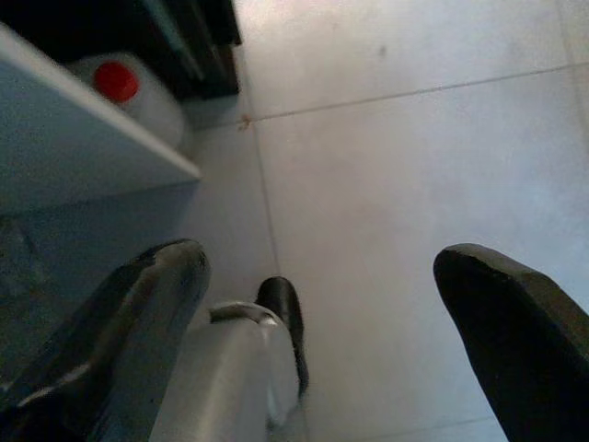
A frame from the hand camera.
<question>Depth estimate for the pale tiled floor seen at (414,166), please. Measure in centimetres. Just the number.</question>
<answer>63.6</answer>
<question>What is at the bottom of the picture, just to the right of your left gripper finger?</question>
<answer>It is a person's leg in light-coloured trousers with a black shoe.</answer>
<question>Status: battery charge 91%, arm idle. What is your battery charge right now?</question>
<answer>My battery charge is 91%.</answer>
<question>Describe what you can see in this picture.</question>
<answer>I'm looking down at a light tiled floor between my dark gripper fingers, with a person's leg and black shoe below and a whitish container with a red top at the upper left.</answer>
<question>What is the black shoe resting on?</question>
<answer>The tiled floor.</answer>
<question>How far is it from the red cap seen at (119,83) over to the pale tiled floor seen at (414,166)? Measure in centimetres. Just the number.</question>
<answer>46.2</answer>
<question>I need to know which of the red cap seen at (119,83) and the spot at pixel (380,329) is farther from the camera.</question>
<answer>spot at pixel (380,329)</answer>
